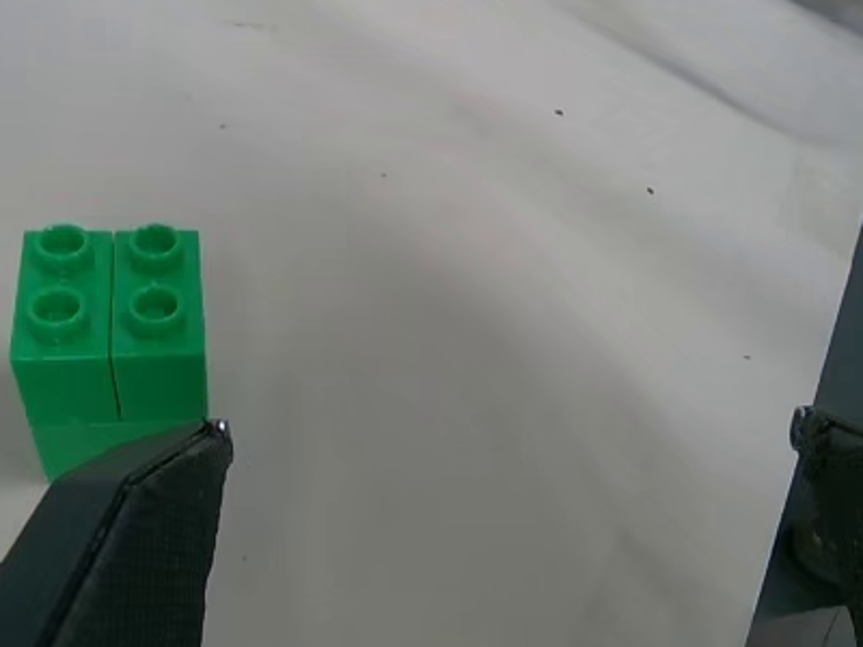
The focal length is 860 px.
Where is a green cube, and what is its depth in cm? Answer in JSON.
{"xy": [160, 307], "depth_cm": 14.6}
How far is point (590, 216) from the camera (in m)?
0.246
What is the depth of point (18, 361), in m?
0.134
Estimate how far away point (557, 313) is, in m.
0.218
